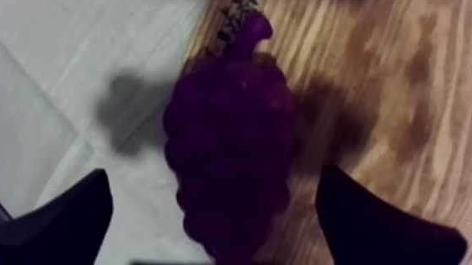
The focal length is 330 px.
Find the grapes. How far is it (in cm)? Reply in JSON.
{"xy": [229, 130], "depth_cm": 13.2}
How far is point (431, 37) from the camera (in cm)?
15.8
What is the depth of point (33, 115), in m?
0.21
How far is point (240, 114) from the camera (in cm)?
13.0
